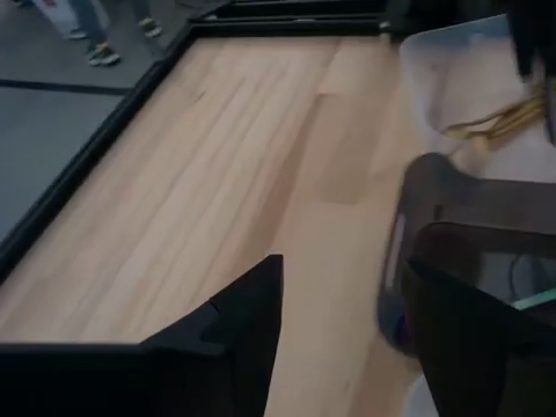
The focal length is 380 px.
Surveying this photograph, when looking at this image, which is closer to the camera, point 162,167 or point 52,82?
point 162,167

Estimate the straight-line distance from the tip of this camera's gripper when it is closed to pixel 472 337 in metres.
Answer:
0.045

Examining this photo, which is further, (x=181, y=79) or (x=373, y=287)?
(x=181, y=79)

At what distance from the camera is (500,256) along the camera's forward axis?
0.276 meters

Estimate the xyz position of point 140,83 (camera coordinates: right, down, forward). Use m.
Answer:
(-0.193, -0.177, 0.553)

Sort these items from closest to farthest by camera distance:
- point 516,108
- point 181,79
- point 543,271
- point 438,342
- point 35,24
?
point 438,342 → point 543,271 → point 516,108 → point 181,79 → point 35,24

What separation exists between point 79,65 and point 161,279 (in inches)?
110.30

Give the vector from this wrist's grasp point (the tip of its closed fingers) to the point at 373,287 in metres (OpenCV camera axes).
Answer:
(0.056, 0.044, 0.188)

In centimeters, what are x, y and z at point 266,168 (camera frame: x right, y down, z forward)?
(-1.1, -4.3, 40.7)

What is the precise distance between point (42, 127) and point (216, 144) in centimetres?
230.3

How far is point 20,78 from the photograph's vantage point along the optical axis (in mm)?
2790

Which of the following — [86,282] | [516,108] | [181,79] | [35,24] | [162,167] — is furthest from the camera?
[35,24]

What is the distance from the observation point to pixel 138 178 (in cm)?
45.8

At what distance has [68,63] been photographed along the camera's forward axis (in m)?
2.723

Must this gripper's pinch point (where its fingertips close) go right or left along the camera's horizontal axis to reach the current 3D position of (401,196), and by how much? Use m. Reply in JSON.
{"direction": "right", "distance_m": 0.061}

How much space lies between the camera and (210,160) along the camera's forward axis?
17.37 inches

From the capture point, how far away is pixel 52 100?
8.143ft

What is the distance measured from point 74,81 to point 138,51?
0.450 meters

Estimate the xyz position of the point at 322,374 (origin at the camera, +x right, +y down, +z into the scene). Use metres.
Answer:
(0.033, 0.122, 0.271)

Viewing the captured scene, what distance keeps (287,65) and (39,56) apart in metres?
3.111

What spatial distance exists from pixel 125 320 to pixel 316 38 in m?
0.424

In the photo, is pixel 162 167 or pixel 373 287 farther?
pixel 162 167

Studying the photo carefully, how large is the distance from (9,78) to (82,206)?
3.043 meters

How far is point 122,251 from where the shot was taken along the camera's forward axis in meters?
0.398

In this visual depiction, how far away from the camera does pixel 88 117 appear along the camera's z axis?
2.246 metres

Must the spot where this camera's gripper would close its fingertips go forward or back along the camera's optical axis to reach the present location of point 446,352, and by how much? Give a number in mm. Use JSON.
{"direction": "back", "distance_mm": 32}

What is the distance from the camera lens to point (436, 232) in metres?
0.305
